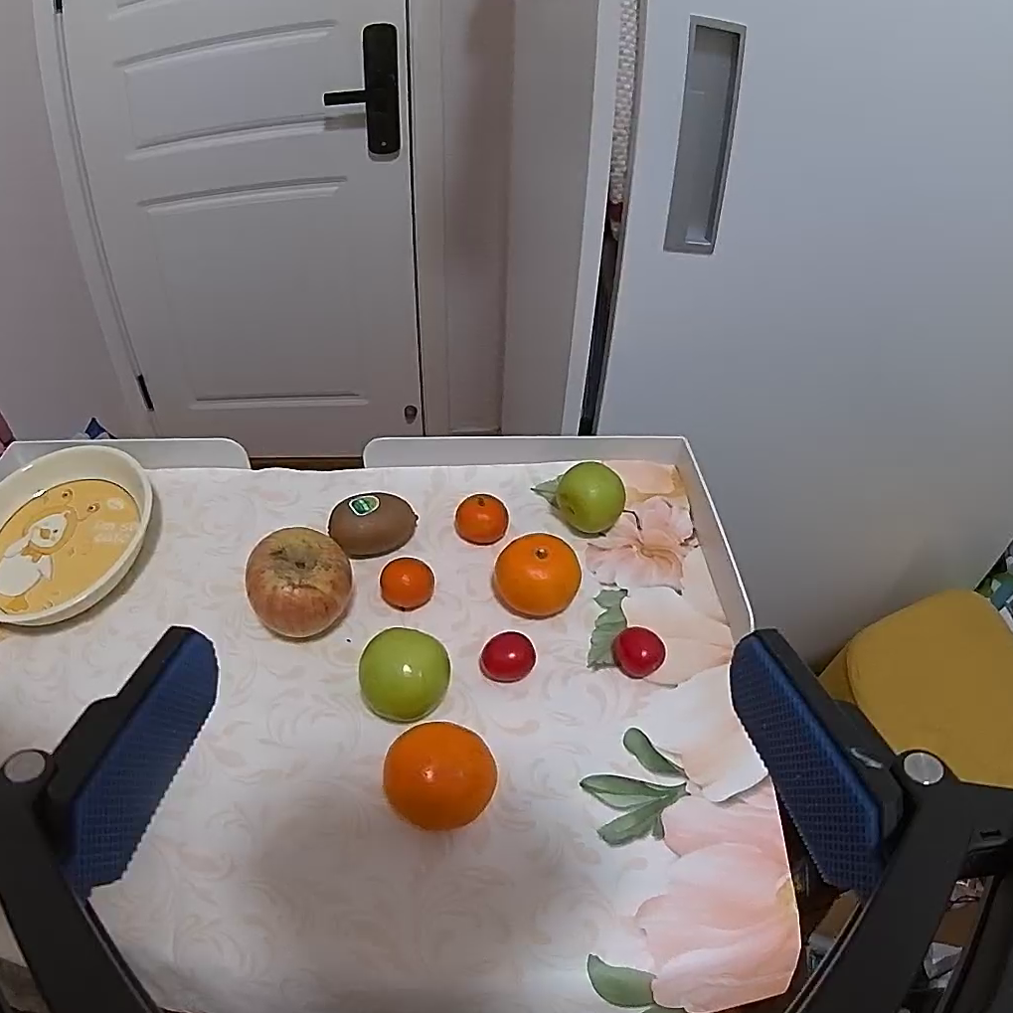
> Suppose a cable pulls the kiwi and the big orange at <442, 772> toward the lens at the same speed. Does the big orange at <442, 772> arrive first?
Yes
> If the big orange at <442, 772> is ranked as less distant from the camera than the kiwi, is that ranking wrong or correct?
Correct
